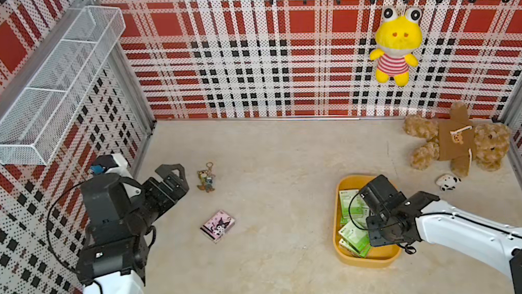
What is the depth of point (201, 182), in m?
1.077
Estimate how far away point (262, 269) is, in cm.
91.9
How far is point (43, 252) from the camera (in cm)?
79.4
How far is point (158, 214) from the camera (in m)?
0.679
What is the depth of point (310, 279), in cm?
90.9
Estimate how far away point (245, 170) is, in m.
1.112
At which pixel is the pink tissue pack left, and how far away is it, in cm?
(220, 223), 97.1 cm
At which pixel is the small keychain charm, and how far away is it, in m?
(207, 182), 1.070 m
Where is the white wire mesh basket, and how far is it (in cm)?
(31, 128), 70.4 cm
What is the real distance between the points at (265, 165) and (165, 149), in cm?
32.9
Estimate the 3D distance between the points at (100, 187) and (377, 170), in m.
0.750
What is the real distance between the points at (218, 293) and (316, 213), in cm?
31.4
